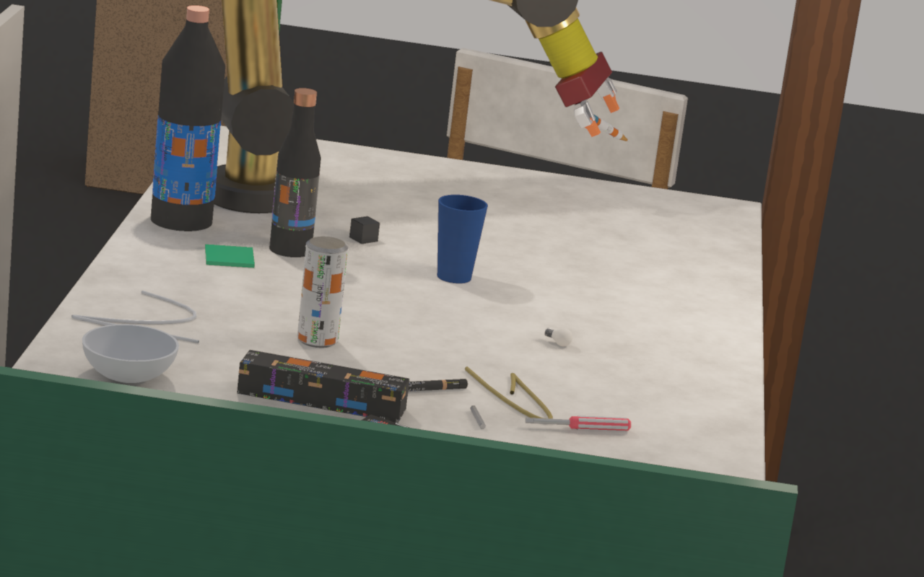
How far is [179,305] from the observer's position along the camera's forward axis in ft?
10.518

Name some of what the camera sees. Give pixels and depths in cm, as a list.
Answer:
- cup (458, 236): 337.3 cm
- block (364, 230): 350.4 cm

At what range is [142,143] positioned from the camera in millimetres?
5969

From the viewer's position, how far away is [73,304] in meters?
3.175

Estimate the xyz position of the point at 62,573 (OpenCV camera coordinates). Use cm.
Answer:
(-43.1, 30.8, 267.3)

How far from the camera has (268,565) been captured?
264.2 centimetres

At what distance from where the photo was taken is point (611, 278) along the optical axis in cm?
349.5

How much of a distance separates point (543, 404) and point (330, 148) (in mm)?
1004

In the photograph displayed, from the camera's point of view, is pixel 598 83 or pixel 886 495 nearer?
pixel 598 83

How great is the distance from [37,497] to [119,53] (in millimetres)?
3366

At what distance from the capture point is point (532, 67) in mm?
4305

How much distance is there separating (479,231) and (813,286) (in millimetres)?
2691

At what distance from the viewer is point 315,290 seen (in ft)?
10.170

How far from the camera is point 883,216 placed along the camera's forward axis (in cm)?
652.8

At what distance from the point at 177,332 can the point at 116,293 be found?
14.2 cm

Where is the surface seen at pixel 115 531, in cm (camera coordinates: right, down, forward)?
(-37.1, 26.1, 264.8)

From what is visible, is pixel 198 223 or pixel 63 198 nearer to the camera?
pixel 198 223

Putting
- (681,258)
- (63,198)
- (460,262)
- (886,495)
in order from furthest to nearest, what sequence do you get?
(63,198), (886,495), (681,258), (460,262)
